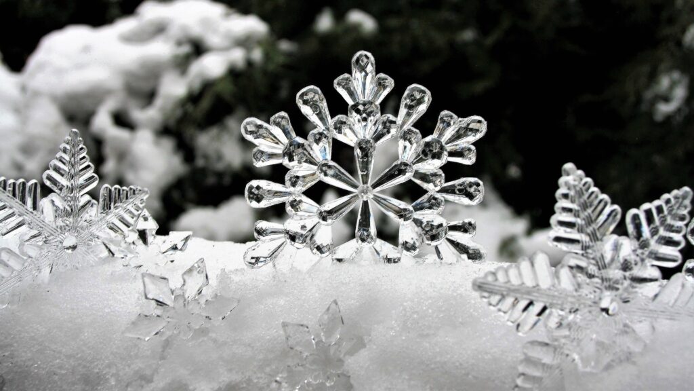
Q1. Grasp planning: width of the snowflake arm near (x=581, y=216)?
A1. 2.6 cm

Q2. 7 cm of clearance, enough for the clear acrylic snowflake near (x=364, y=183)? Yes or no?
A2. no

Q3. Estimate the distance that separates the teardrop-shaped crystal bead near (x=363, y=72) and the clear acrylic snowflake near (x=364, y=183).
A3. 4.6 cm

Q4. Looking at the picture, what's the actual width of the teardrop-shaped crystal bead near (x=363, y=72)?
A4. 1.0 cm

